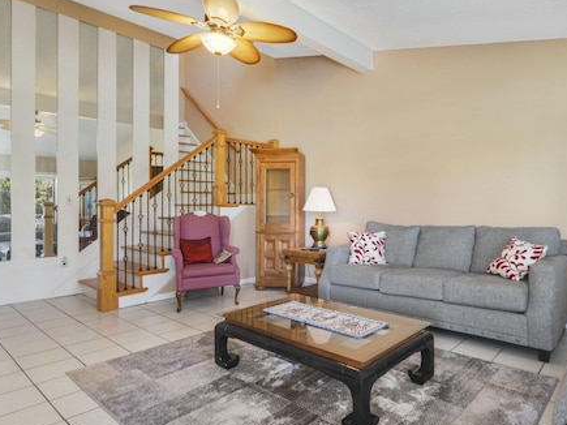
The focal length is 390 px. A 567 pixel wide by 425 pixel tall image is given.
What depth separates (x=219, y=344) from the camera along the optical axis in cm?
286

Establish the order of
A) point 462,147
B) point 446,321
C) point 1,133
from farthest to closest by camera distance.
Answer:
point 1,133 → point 462,147 → point 446,321

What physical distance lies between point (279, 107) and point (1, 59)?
328 centimetres

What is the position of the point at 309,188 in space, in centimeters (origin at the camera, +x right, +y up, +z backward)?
(38, 34, -536)

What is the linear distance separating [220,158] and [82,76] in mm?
2090

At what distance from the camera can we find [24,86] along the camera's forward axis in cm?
499

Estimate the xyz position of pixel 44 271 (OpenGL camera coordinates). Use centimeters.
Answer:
(-282, -69, -519)

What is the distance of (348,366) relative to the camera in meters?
1.97

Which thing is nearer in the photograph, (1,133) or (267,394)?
(267,394)

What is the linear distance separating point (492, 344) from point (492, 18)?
272cm

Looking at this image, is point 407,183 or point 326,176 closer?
point 407,183

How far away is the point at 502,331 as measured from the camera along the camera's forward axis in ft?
9.32

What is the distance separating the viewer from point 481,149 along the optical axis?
374 cm

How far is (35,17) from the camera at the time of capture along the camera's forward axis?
5037 millimetres

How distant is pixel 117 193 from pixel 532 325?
5.25 metres

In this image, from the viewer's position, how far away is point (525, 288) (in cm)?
276

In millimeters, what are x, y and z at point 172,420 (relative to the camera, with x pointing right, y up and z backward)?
(-568, -1095, -2248)

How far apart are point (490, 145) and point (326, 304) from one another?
7.69 ft

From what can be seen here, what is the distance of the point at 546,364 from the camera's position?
2650 mm

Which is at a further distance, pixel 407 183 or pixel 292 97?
pixel 292 97

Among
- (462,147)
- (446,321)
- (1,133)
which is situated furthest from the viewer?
(1,133)

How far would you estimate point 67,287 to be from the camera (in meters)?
5.34

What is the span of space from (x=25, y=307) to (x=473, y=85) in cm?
542
